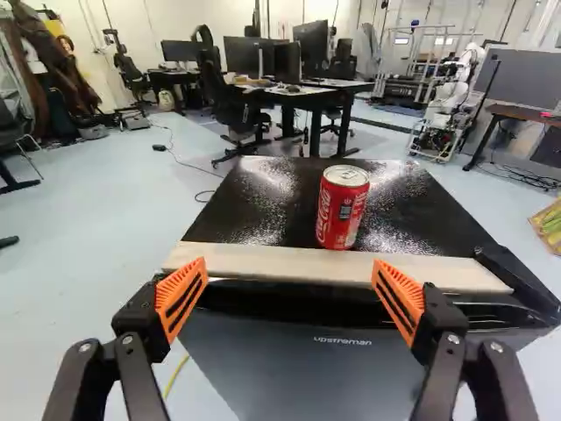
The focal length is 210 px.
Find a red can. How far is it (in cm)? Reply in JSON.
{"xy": [345, 183], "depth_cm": 23.4}
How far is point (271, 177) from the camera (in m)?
0.459
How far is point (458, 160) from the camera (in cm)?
268.6
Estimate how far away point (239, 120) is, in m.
1.906
